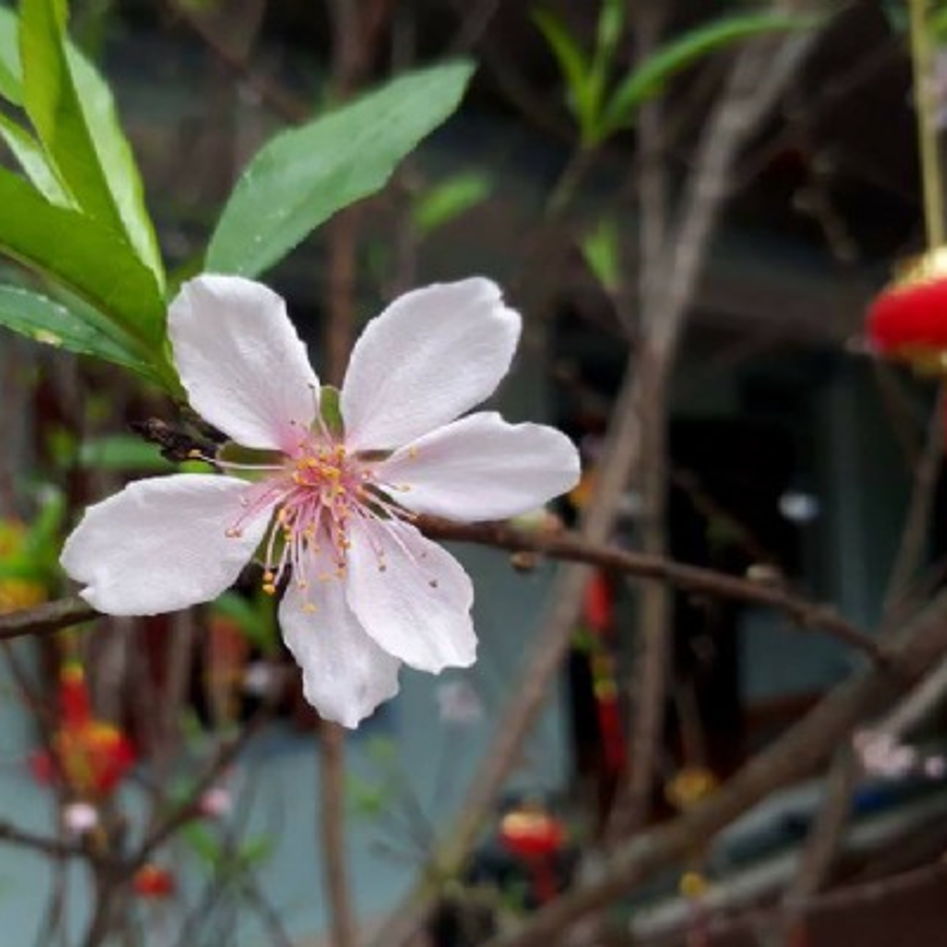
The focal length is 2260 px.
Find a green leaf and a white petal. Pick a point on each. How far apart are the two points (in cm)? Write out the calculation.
Green leaf: pixel (327, 166), depth ≈ 21.1 cm
White petal: pixel (164, 543), depth ≈ 19.8 cm
Offset across the image ≈ 3.8 cm
Depth offset = 21.1 - 19.8 = 1.3 cm
Distance = sqrt(offset across the image^2 + depth offset^2) = sqrt(3.8^2 + 1.3^2) = 4.0 cm
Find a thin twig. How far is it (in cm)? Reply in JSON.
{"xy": [664, 574], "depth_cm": 23.5}
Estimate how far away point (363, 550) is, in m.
0.208
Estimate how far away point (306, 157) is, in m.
0.213
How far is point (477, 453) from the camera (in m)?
0.201
